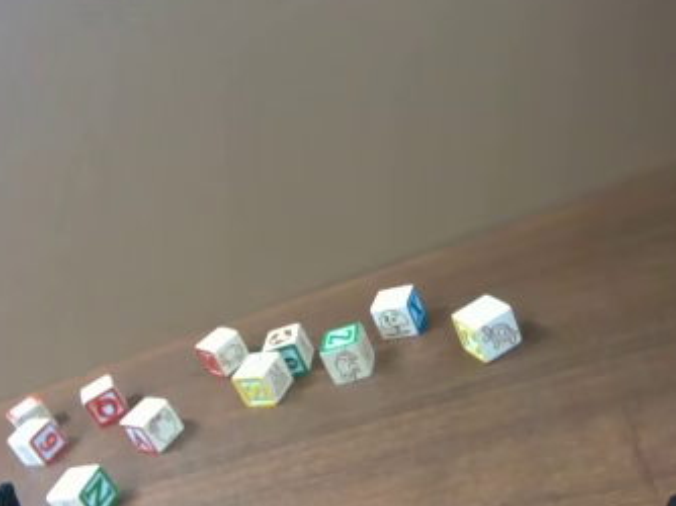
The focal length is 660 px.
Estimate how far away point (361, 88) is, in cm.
56.4
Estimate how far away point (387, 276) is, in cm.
61.1
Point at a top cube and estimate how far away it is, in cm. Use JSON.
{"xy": [397, 308], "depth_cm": 49.7}
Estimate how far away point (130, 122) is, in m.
0.59
